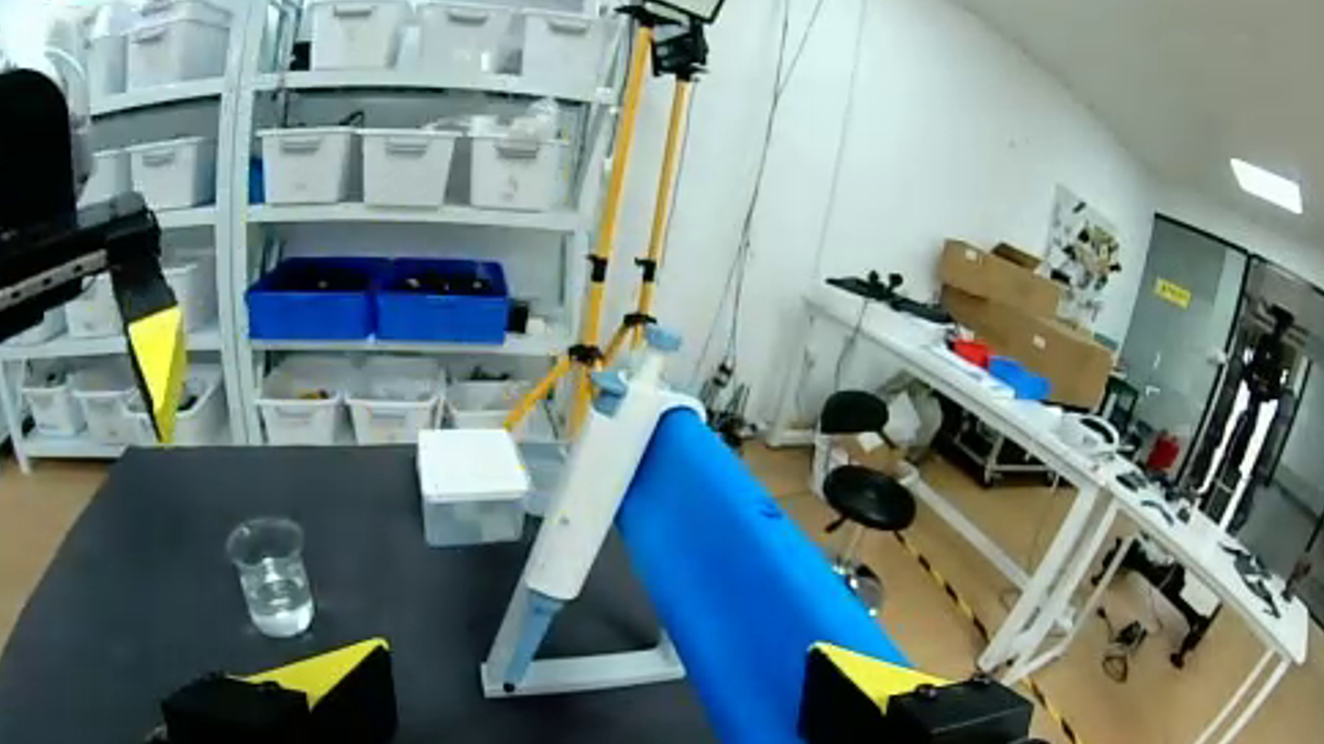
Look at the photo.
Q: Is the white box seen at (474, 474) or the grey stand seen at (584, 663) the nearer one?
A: grey stand
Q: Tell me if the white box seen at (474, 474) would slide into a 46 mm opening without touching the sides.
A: No
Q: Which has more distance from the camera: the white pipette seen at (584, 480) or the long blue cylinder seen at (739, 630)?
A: white pipette
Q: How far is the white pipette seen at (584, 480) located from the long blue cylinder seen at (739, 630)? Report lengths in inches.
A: 4.3
